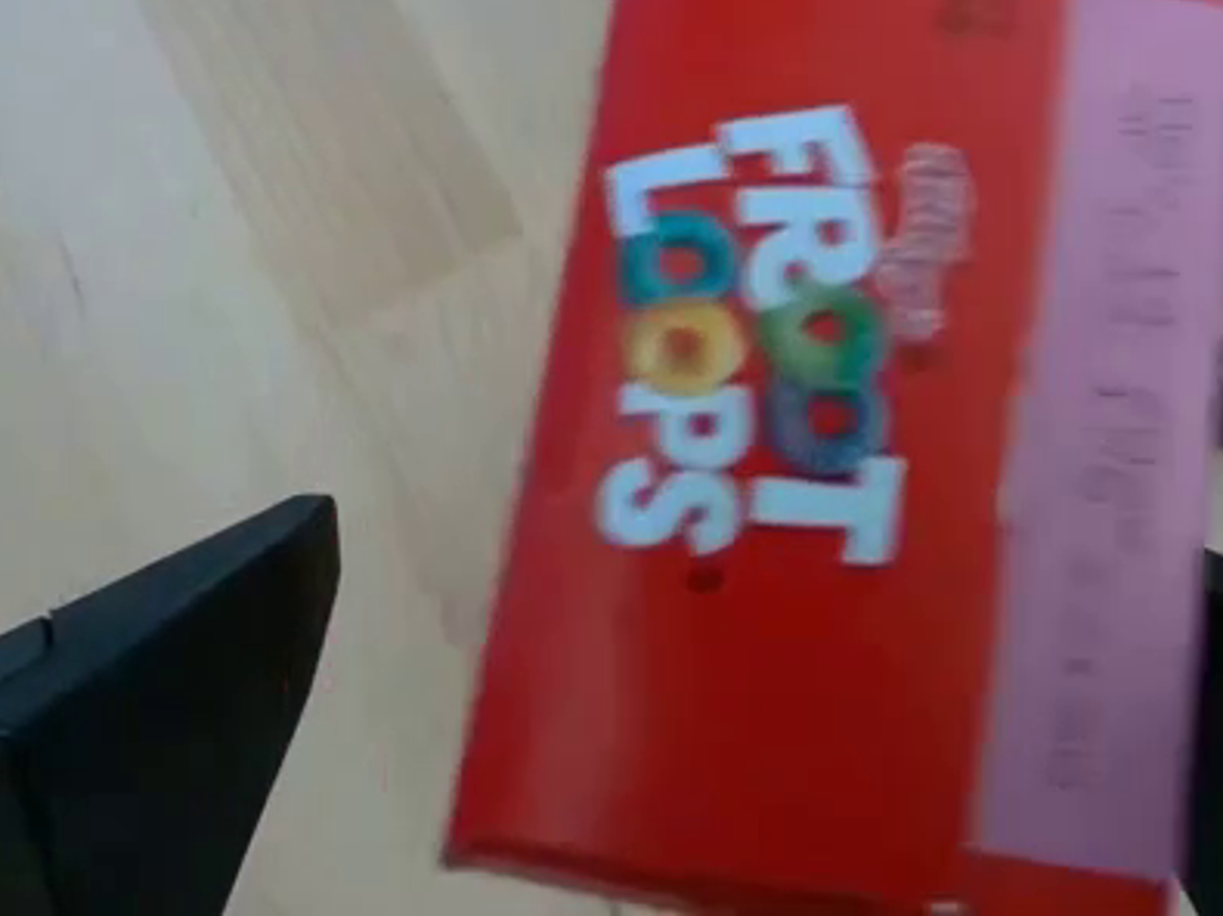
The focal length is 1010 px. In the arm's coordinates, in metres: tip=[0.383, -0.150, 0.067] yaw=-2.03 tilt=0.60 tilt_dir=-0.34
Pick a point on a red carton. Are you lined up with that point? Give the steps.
Red carton: at (853, 391)
Going straight down, the gripper lands at: (687, 542)
Gap right in the picture ≈ 0.010 m
Gap up in the picture ≈ 0.006 m
Picture right, in the arm's axes = (cos(yaw), sin(yaw)) = (cos(-2.03), sin(-2.03)) = (-0.443, -0.896)
Picture up, in the arm's axes = (-sin(yaw), cos(yaw)) = (0.896, -0.443)
Move = gap right × picture right + gap up × picture up = 0.010 × (-0.443, -0.896) + 0.006 × (0.896, -0.443) = (0.001, -0.012) m
Goal = tip + move = (0.383, -0.150) + (0.001, -0.012) = (0.384, -0.162) m
Distance to move = √(0.001² + (-0.012)²) = 0.012 m
Lined up (within 0.02 m)? 0.012 < 0.02, so yes
